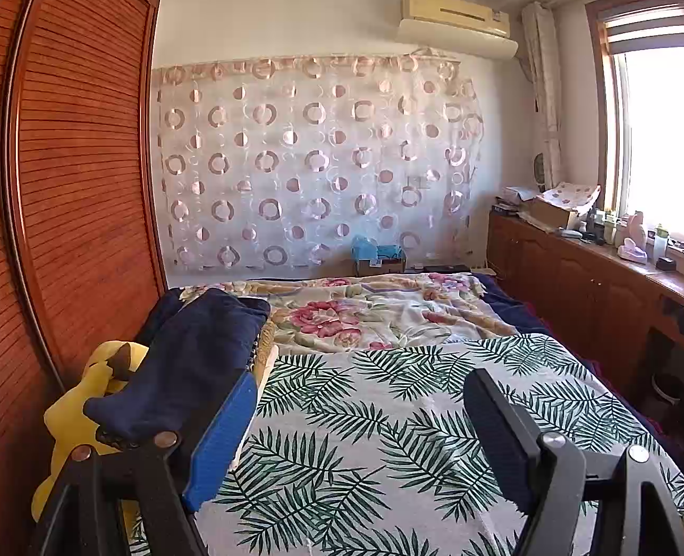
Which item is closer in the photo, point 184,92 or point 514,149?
point 184,92

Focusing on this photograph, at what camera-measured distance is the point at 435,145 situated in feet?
6.499

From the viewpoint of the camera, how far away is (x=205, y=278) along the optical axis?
6.952ft

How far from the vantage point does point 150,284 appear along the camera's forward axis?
1080mm

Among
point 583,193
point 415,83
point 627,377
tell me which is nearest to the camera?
point 627,377

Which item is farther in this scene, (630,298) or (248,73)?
(248,73)

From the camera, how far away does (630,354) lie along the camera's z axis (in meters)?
0.997

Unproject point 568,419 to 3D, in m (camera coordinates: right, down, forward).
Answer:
(0.311, 0.193, 0.335)

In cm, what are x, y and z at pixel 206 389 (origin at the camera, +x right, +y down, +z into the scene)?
(-15.1, 12.1, 32.1)

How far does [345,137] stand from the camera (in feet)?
6.335

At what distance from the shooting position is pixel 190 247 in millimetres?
2039

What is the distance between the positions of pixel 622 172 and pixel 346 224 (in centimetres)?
187.2

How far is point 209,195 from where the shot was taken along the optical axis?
193.9 cm

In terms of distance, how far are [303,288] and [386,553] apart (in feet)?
4.096

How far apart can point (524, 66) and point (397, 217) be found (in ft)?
5.215

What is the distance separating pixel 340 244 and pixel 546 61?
1964mm

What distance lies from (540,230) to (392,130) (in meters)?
1.119

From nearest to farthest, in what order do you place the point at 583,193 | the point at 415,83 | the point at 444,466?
1. the point at 444,466
2. the point at 583,193
3. the point at 415,83

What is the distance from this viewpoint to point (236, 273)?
2139mm

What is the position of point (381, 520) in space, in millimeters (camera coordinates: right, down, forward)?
(35, 232, 246)

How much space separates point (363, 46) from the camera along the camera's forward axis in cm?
172.8

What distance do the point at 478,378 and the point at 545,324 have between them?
1257 millimetres
